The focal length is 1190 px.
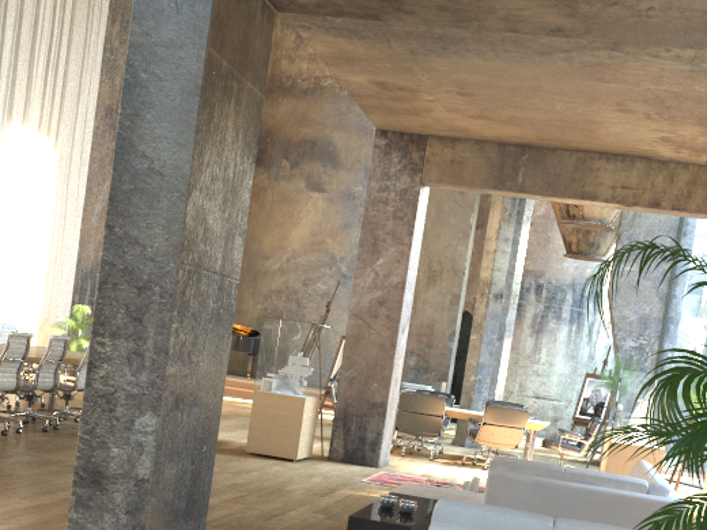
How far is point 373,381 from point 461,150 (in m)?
2.80

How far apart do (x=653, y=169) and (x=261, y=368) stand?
26.1 meters

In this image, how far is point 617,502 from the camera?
8.05 metres

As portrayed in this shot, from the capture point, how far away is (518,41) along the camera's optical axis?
31.7 feet

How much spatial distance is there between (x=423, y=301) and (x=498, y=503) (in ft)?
41.7

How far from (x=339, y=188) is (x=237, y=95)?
21.1 meters

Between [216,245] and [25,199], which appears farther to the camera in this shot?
[25,199]

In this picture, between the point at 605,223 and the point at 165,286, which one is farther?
the point at 605,223

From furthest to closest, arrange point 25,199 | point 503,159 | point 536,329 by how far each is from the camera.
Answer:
1. point 536,329
2. point 25,199
3. point 503,159

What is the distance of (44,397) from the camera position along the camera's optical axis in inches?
677

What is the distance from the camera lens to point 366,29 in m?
9.95

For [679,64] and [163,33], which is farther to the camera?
[679,64]

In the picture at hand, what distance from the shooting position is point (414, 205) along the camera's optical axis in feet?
45.9

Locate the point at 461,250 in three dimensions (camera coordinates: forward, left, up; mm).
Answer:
(20823, -1848, 220)

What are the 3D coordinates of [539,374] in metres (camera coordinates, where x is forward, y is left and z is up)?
(26.74, -4.15, -2.44)

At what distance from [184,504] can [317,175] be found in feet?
70.7

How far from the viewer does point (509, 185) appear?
13793 mm

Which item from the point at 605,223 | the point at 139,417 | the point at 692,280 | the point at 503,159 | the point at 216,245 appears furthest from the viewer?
the point at 692,280

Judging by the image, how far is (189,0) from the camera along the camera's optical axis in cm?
647

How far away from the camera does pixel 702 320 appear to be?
4934 centimetres

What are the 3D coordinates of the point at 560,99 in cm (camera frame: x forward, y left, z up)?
(1138, -190, 148)

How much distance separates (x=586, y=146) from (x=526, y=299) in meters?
13.8

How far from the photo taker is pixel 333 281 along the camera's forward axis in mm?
27962
